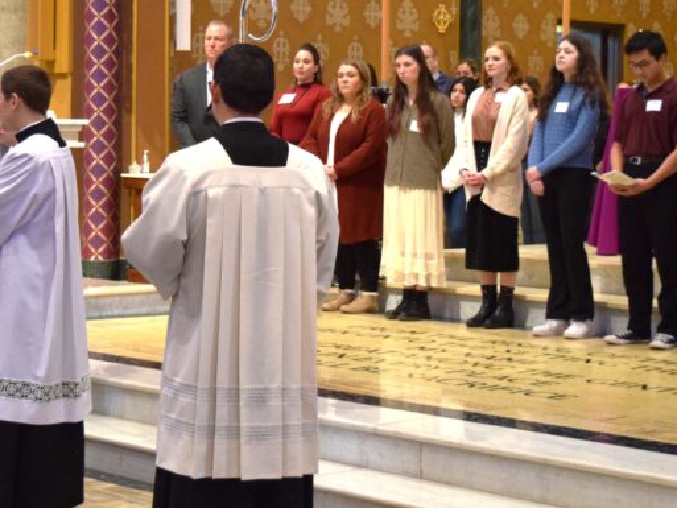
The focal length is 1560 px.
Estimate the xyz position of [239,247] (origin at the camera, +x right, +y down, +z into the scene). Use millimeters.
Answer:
(-234, -16, 3699)

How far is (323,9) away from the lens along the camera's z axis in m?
12.0

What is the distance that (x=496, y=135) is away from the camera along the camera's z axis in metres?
8.18

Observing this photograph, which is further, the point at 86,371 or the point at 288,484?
the point at 86,371

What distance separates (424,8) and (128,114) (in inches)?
134

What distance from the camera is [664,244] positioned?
24.3 ft

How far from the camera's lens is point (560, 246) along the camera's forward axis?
7904mm

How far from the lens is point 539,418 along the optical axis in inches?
219

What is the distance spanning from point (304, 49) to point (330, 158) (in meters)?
0.70

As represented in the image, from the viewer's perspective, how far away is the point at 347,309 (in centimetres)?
920

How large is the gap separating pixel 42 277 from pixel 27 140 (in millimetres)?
429

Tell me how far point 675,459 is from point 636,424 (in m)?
0.65

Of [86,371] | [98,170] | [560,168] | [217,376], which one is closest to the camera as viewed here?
[217,376]

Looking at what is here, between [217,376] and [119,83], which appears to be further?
[119,83]

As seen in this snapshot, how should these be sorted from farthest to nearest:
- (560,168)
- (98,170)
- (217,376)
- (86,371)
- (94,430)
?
(98,170)
(560,168)
(94,430)
(86,371)
(217,376)

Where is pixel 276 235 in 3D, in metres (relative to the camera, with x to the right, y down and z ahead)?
(-0.15, -0.04, 3.72)

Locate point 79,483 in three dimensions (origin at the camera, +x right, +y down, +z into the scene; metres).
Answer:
(-0.80, 0.71, 4.84)

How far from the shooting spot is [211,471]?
12.0 ft

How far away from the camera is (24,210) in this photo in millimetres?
4762

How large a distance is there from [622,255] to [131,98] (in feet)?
13.2

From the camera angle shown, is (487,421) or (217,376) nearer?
(217,376)

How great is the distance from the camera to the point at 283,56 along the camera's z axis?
1178 centimetres

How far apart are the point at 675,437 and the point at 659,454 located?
0.34 meters
